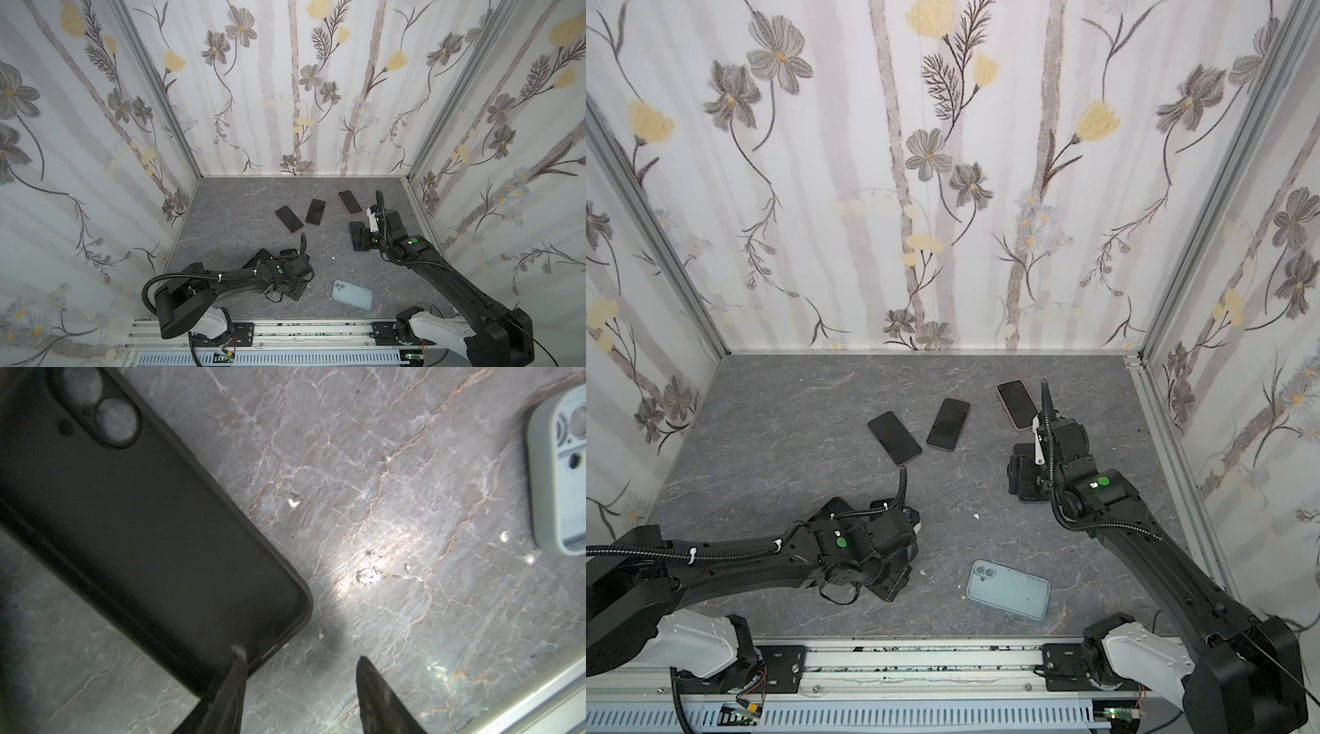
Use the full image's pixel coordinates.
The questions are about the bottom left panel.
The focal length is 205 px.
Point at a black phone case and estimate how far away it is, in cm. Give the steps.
Pixel: (159, 526)
Endpoints: (69, 583), (199, 464)
Apparent span = sqrt((199 - 69)^2 + (583 - 464)^2) = 176 px
Actual span: about 7.8 cm
Distance = focal length * actual span / apparent span = 205 * 7.8 / 176 = 9.1 cm
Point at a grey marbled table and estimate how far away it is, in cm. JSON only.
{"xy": [412, 494], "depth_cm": 10.3}
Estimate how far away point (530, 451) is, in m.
0.102
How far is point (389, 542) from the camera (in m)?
0.105
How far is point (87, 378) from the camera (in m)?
0.085
